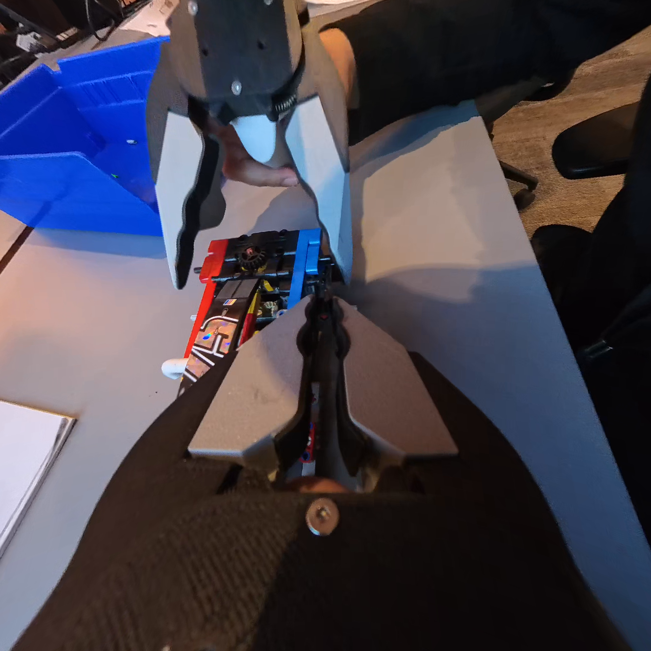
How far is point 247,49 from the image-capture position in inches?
5.51

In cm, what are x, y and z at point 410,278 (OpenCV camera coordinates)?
(6.7, -3.7, 21.6)

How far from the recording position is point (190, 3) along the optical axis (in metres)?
0.14

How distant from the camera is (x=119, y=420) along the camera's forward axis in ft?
0.69

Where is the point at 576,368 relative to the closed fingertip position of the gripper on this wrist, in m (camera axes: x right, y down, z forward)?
(0.150, 0.040, 0.011)

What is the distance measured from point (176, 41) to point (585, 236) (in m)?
0.41

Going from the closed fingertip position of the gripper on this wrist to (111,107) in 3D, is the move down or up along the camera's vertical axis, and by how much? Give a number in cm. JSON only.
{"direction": "up", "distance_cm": 29.7}

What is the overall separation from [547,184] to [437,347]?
131.9 centimetres

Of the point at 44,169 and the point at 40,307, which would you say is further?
the point at 40,307

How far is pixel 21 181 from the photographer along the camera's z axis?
26.8 cm

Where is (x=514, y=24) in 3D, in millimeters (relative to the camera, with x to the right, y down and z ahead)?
(161, -256, 233)

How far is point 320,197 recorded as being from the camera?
0.15 m

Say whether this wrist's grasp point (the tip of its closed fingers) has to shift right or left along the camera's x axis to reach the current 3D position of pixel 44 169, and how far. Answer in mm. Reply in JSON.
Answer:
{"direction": "left", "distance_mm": 244}

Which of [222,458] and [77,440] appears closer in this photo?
[222,458]

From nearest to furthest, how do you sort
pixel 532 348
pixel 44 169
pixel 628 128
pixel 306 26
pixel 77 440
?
pixel 306 26, pixel 532 348, pixel 77 440, pixel 44 169, pixel 628 128

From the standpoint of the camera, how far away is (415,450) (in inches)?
2.55

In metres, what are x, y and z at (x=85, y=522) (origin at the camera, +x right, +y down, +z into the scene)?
(-0.159, 0.130, 0.181)

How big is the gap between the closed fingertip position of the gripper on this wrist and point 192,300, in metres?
0.16

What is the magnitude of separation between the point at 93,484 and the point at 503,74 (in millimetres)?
490

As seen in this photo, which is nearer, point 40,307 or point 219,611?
point 219,611

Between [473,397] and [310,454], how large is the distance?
104 mm

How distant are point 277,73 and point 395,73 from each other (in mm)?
156

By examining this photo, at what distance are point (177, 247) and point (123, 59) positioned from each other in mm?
359

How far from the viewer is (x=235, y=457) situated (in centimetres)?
6.3

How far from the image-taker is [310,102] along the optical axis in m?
0.14

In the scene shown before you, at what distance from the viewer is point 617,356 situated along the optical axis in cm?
17.8

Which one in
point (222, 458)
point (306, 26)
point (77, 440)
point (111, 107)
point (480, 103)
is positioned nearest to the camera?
point (222, 458)
